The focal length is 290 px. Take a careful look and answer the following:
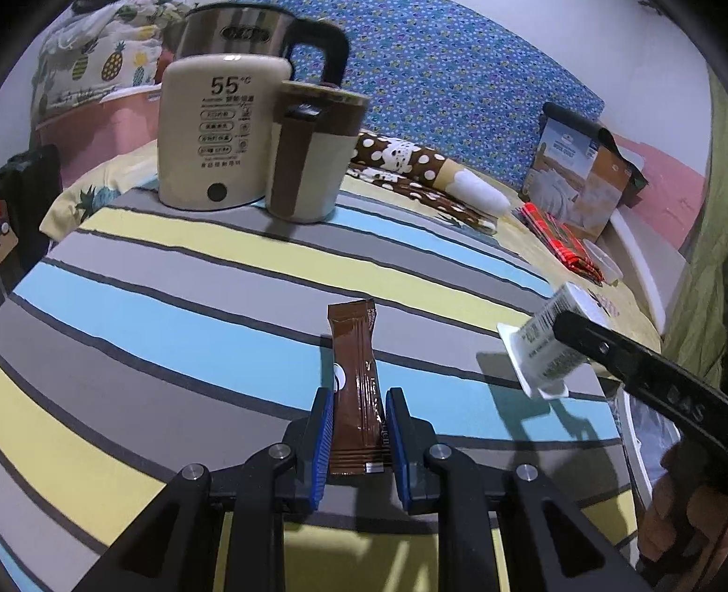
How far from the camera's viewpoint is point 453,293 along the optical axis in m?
0.260

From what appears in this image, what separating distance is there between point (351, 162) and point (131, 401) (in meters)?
0.672

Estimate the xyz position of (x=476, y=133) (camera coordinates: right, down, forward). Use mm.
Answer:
(540, -800, 1165)

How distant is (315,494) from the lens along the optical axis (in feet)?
0.211

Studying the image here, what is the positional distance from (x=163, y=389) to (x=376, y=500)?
0.119 meters

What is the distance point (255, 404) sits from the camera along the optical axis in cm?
13.0

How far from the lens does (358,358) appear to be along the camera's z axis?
0.431 feet

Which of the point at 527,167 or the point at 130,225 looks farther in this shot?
the point at 527,167

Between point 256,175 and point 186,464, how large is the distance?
0.855 ft

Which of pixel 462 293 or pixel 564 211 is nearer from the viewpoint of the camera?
pixel 462 293

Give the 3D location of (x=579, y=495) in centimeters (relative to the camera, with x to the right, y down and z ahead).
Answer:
(15.7, 13.9, 12.6)

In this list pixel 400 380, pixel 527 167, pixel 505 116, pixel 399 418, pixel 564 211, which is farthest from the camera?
pixel 527 167

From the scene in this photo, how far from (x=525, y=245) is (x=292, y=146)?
0.708 metres

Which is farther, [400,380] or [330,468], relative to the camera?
[400,380]

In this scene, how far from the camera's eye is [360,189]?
1.966 ft

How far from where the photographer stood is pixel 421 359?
18.7 cm

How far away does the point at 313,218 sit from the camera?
279 mm

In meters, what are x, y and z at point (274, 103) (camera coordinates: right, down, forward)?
(-0.082, -0.182, 0.216)

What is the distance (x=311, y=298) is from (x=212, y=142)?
17.6 centimetres

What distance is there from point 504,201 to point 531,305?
437 millimetres

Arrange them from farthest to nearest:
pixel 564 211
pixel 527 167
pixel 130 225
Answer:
pixel 527 167 → pixel 564 211 → pixel 130 225

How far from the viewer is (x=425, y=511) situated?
0.061 m

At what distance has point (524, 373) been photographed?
16.0cm
